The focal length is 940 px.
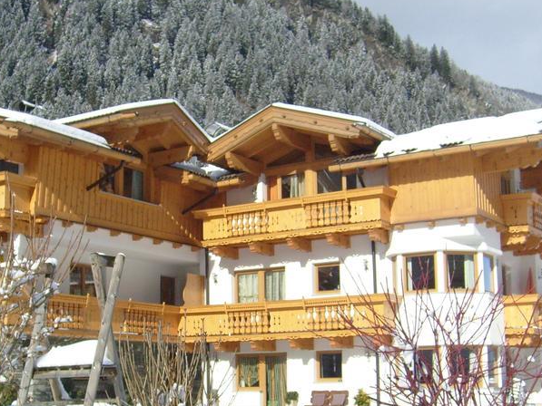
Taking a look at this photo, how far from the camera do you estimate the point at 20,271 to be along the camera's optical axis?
7459 mm

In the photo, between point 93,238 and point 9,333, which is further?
point 93,238

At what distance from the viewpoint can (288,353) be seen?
2689cm

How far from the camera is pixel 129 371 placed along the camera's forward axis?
35.6ft

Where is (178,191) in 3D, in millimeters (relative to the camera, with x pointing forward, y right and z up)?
(28729, -2843, 350)

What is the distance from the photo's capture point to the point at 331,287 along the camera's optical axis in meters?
26.9

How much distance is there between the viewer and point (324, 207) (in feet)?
85.5

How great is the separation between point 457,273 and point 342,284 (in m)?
3.28

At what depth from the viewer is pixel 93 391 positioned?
9.31 metres

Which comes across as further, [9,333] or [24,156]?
[24,156]

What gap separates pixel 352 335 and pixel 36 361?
15.8 metres

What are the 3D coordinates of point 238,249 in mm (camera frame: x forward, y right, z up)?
(28498, -994, -1422)

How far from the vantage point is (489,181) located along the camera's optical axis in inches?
1009

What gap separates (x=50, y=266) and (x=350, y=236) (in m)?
18.6

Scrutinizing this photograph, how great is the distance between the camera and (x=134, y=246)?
26847mm

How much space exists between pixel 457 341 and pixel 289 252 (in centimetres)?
2263

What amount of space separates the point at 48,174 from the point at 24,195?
1.02 m

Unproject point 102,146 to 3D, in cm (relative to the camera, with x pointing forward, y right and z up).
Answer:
(2418, -438, 148)

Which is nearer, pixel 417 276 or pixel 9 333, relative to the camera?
pixel 9 333

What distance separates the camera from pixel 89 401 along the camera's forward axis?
930 centimetres

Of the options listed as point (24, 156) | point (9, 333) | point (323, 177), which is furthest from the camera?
point (323, 177)

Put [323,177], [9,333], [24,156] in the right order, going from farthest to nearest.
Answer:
[323,177]
[24,156]
[9,333]

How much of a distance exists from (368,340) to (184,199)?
23896 millimetres
